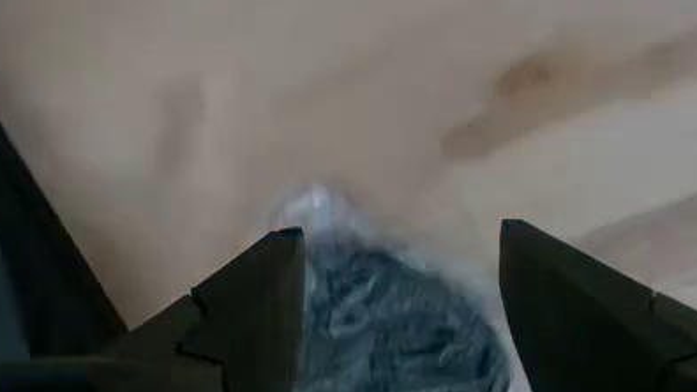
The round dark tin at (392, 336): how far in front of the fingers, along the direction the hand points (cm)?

6.4 cm.

